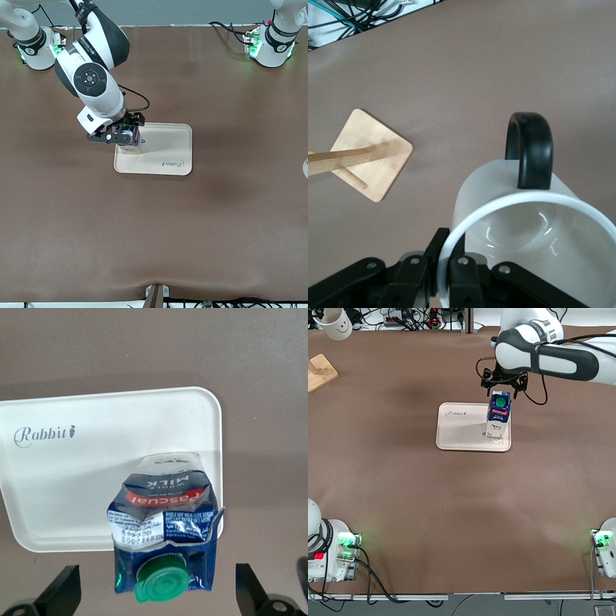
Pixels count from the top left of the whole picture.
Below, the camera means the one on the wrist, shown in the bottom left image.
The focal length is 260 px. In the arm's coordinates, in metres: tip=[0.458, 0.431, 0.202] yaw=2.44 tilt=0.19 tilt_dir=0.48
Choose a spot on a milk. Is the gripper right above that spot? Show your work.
Milk: at (163, 512)
Going straight down, the gripper lands at: (160, 556)
Offset right in the image ≈ 0.002 m
Offset up in the image ≈ 0.025 m
Image right, in the arm's axes = (cos(yaw), sin(yaw)) = (cos(2.44), sin(2.44)) = (-0.764, 0.645)
Image up, in the arm's axes = (-sin(yaw), cos(yaw)) = (-0.645, -0.764)
Move = offset right × image right + offset up × image up = 0.002 × (-0.764, 0.645) + 0.025 × (-0.645, -0.764) = (-0.018, -0.018) m
Goal = tip + move = (0.458, 0.431) + (-0.018, -0.018) = (0.440, 0.413) m
Distance to move = √((-0.018)² + (-0.018)²) = 0.025 m
Lined up (within 0.02 m)? 0.025 ≥ 0.02, so no
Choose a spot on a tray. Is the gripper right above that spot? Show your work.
Tray: at (71, 478)
Going straight down, the gripper lands at: (160, 556)
Offset right in the image ≈ -0.142 m
Offset up in the image ≈ -0.004 m
Image right, in the arm's axes = (cos(yaw), sin(yaw)) = (cos(2.44), sin(2.44)) = (-0.764, 0.645)
Image up, in the arm's axes = (-sin(yaw), cos(yaw)) = (-0.645, -0.764)
Move = offset right × image right + offset up × image up = -0.142 × (-0.764, 0.645) + (-0.004) × (-0.645, -0.764) = (0.111, -0.089) m
Goal = tip + move = (0.458, 0.431) + (0.111, -0.089) = (0.569, 0.342) m
Distance to move = √(0.111² + (-0.089)²) = 0.142 m
Lined up (within 0.02 m)? 0.142 ≥ 0.02, so no
